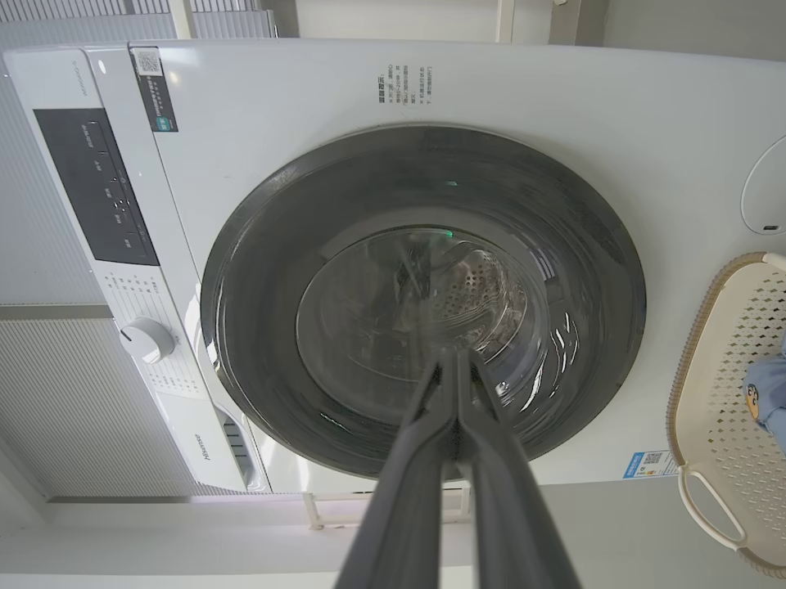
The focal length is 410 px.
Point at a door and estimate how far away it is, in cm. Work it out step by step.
Location: (575, 246)
Edges: (201, 325), (641, 269)
Apparent span = √((641 − 201)² + (325 − 269)²) = 444 px
Physical span ≈ 43.7 cm
Distance = focal length × physical span / apparent span = 410 × 43.7 / 444 = 40.4 cm
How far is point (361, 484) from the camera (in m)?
0.61
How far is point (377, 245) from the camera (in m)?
0.43
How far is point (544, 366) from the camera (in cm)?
49.1
